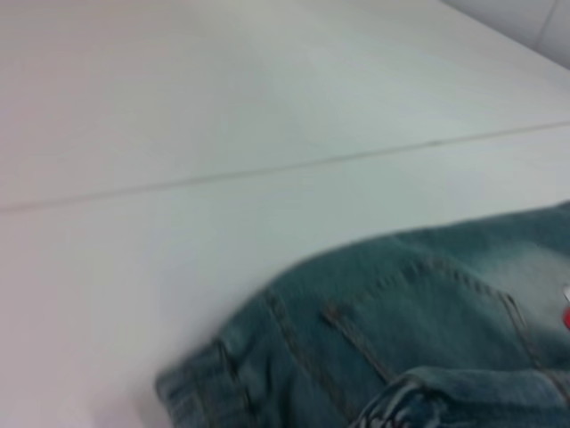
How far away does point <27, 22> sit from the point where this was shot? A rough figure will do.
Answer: about 65 cm
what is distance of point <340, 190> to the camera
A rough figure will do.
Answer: about 50 cm
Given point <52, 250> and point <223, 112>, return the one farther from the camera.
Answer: point <223, 112>
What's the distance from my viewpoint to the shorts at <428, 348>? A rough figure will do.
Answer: about 35 cm
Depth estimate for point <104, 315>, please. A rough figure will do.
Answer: about 33 cm
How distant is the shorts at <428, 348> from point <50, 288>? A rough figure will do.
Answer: about 24 cm
